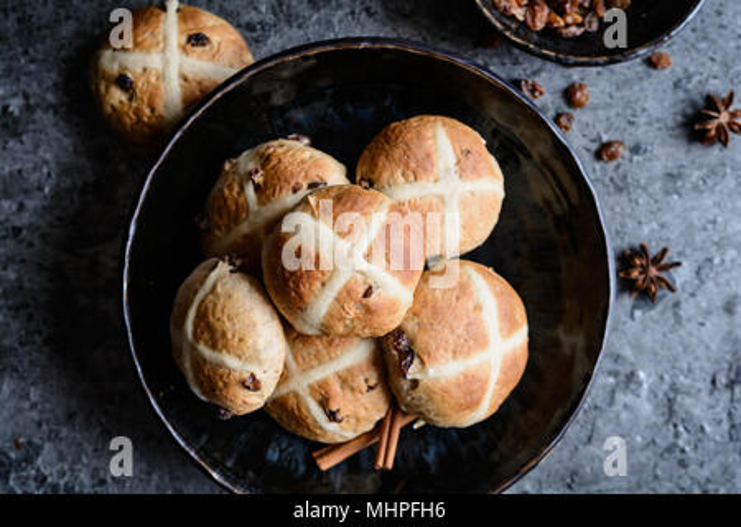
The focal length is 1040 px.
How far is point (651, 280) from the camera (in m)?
0.530
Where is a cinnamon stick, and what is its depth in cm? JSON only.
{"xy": [351, 445], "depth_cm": 49.8}
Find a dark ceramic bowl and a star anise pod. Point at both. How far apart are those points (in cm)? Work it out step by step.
Dark ceramic bowl: at (516, 247), depth ≈ 50.7 cm
Star anise pod: at (647, 270), depth ≈ 53.1 cm
Offset across the image ≈ 7.2 cm
Depth offset = 53.1 − 50.7 = 2.4 cm
Distance = √(offset across the image² + depth offset²) = √(7.2² + 2.4²) = 7.6 cm
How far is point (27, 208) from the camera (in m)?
0.528
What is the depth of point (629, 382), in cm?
54.0
